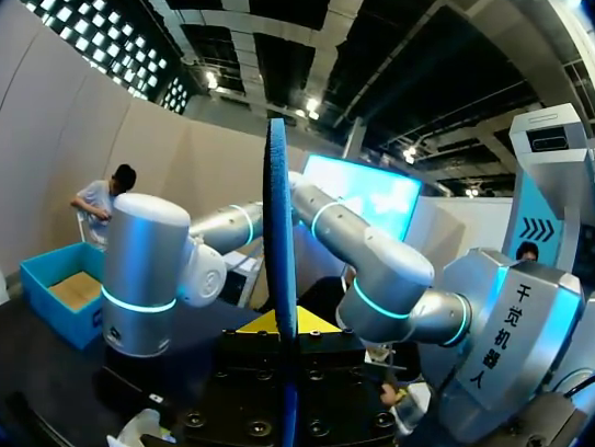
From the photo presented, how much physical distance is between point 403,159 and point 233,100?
5.843m

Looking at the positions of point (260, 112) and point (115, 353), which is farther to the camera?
point (260, 112)

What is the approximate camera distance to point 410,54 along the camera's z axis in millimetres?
3041

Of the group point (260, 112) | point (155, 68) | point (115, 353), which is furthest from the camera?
point (260, 112)

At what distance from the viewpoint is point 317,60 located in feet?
13.248

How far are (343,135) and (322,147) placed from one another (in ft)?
2.611

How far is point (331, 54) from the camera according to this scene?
370.2cm

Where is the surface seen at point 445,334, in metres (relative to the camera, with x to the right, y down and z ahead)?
(0.312, 0.234, 0.373)

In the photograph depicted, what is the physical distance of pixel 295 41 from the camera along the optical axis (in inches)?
139.98

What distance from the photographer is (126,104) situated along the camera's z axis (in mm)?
1706

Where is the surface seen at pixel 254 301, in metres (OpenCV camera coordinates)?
(-0.437, 0.811, 2.274)

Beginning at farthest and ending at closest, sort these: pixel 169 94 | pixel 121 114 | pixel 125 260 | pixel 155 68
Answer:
1. pixel 169 94
2. pixel 155 68
3. pixel 121 114
4. pixel 125 260

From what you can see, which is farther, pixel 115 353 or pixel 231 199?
pixel 231 199

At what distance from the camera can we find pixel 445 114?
425.1cm

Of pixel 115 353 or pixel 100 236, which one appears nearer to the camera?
pixel 115 353

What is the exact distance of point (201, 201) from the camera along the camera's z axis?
7.774 feet

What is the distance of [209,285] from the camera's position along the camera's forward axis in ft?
1.031

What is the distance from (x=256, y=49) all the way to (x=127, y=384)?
574.0 cm

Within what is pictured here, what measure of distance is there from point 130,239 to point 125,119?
8.312ft

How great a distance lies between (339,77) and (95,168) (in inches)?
199.03

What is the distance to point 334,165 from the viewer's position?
1.967 m

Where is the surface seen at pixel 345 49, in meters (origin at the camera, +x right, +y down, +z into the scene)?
(0.988, -3.432, 3.580)

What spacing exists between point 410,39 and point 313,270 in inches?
160.79
